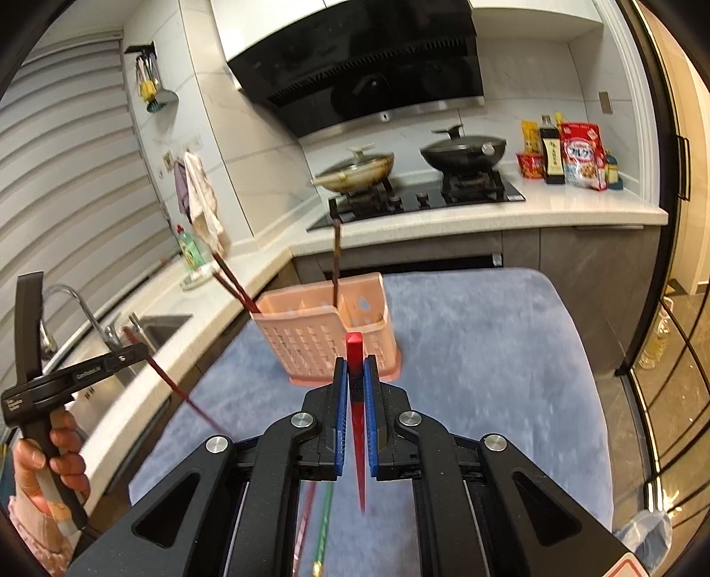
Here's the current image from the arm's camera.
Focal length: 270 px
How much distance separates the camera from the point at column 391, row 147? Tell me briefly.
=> Close to 114.1 centimetres.
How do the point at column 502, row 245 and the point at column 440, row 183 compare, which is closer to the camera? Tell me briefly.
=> Going with the point at column 502, row 245.
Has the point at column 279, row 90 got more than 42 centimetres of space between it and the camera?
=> yes
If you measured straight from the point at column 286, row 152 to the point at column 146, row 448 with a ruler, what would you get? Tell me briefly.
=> ~125.7 centimetres
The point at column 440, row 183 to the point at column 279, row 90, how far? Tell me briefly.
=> Straight line: 77.5 centimetres.
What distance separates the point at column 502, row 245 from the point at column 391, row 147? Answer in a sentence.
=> I get 75.5 centimetres.
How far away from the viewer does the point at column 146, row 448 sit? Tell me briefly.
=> 37.6 centimetres or so.
